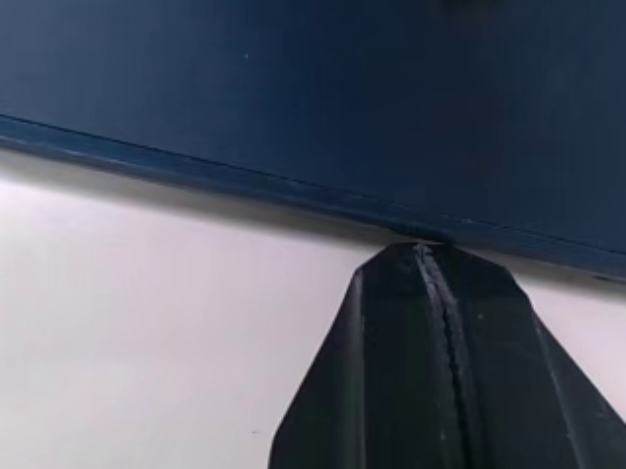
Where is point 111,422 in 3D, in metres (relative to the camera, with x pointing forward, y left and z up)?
(0.096, 0.024, -0.023)

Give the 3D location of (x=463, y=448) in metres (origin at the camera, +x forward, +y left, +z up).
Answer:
(0.061, -0.012, -0.017)

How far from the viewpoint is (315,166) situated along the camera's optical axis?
0.090m

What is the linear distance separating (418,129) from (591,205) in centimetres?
2.6

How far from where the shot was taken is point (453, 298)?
7.5 cm

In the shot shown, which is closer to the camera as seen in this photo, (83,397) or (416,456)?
(416,456)

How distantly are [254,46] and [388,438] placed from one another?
49 mm

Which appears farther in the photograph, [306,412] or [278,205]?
[278,205]

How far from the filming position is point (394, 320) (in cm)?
7.2

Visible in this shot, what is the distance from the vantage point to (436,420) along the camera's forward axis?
6.2 cm

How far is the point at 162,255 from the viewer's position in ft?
0.324

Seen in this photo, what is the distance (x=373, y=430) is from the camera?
61mm

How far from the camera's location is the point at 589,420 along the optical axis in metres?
0.065

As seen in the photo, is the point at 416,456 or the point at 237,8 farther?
the point at 237,8

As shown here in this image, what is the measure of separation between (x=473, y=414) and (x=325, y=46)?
47mm

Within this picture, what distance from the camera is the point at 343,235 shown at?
0.099m

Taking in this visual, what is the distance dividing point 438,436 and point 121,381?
0.049m

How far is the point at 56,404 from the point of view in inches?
3.75

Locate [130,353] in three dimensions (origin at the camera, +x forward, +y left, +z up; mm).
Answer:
(97, 22, -15)
